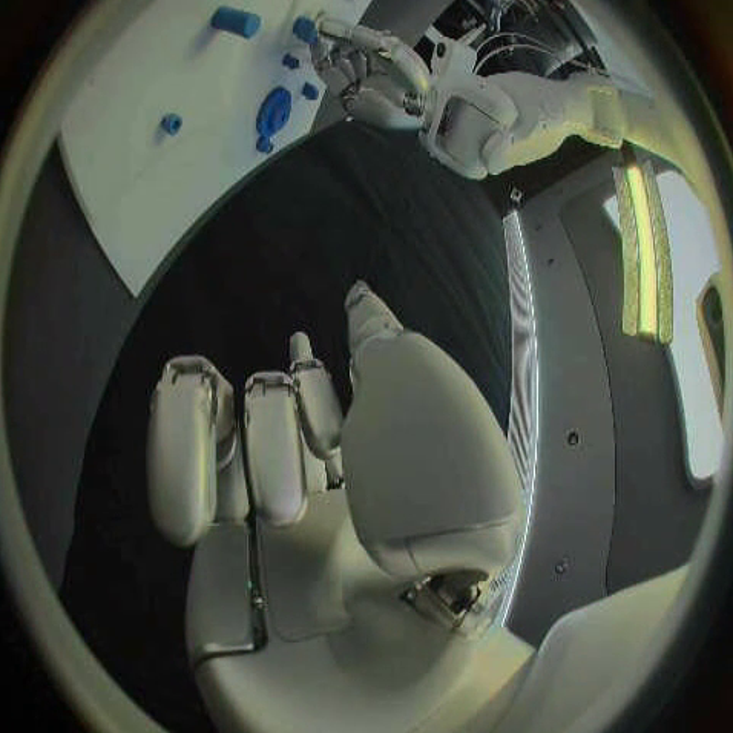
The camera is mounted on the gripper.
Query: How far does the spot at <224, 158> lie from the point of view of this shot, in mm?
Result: The camera is 160 mm from the spot at <224, 158>.
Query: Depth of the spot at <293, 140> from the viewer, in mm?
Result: That's 274 mm.
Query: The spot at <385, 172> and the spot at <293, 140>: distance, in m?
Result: Somewhere around 0.825 m.
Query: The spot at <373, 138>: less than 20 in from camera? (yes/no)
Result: No
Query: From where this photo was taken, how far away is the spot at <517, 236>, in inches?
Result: That's 71.5 in.
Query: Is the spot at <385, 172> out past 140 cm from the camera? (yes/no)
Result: No
